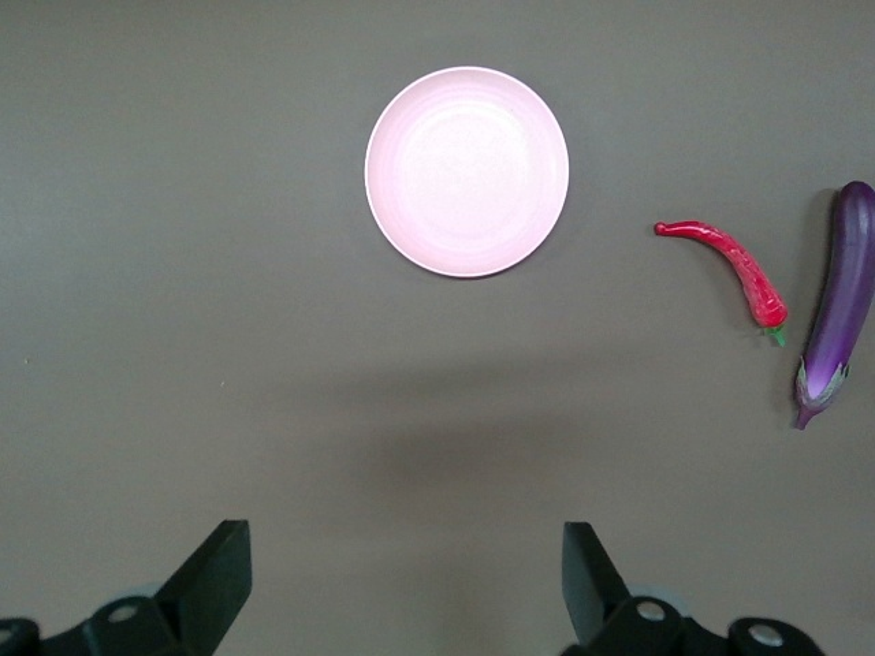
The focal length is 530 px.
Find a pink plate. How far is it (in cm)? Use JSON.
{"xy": [466, 163], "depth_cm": 52.3}
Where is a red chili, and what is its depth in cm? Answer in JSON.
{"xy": [763, 299], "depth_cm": 52.0}
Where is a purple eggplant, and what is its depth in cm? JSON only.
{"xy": [849, 293], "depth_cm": 50.5}
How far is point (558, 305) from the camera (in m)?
0.547
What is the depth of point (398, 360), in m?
0.563
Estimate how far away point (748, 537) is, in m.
0.576
